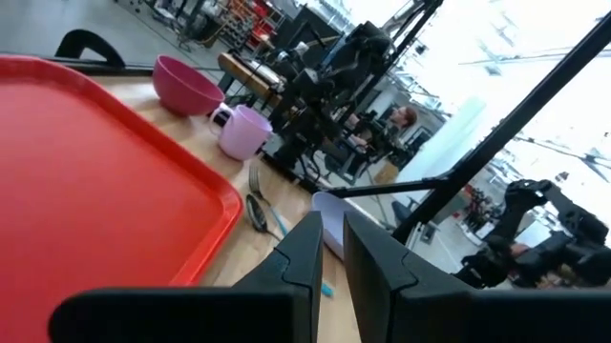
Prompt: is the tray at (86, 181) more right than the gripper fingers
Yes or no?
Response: No.

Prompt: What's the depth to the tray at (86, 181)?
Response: 33.4 cm.

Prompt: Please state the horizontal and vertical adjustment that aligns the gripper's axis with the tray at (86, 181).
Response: Left: 25.2 cm / down: 6.5 cm.

